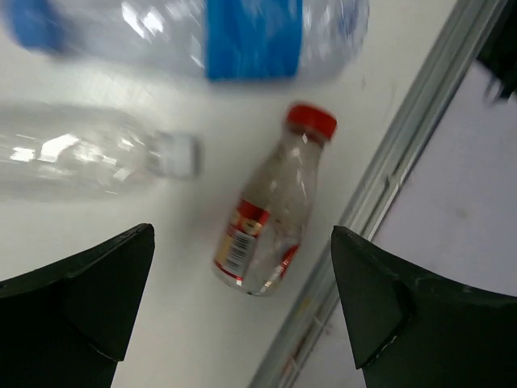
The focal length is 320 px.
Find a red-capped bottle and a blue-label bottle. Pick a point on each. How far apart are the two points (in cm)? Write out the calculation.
Red-capped bottle: at (271, 219), depth ≈ 23.7 cm
Blue-label bottle: at (243, 33), depth ≈ 20.4 cm
Difference in the image plane ≈ 12.4 cm
Depth difference = 23.7 - 20.4 = 3.3 cm
Straight-line distance = sqrt(difference in the image plane^2 + depth difference^2) = sqrt(12.4^2 + 3.3^2) = 12.8 cm
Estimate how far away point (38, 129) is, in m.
0.23
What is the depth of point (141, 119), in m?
0.25
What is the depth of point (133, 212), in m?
0.26
